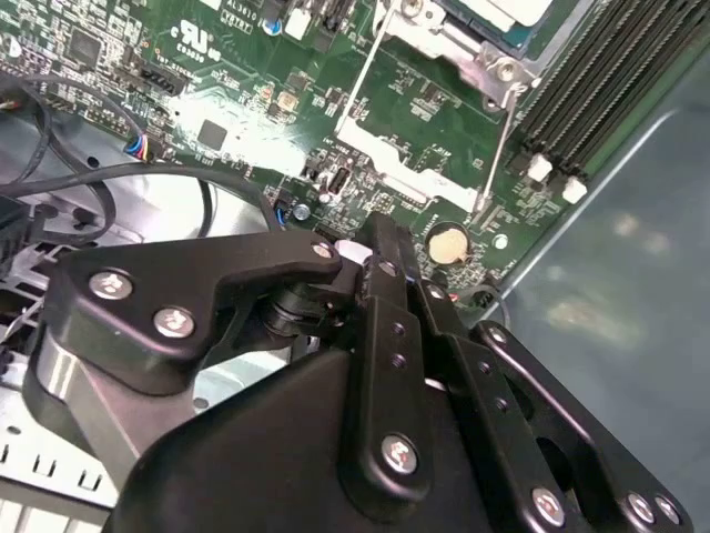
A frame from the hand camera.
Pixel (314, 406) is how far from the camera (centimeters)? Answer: Maybe 7.2 cm.
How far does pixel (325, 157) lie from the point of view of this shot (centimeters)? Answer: That's 20.2 cm.
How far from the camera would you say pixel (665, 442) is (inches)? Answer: I'd estimate 11.1 in.
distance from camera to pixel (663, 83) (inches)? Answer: Approximately 7.3 in.
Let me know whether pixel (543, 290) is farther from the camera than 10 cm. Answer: Yes
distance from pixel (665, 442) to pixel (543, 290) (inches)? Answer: Best guess: 6.5 in.
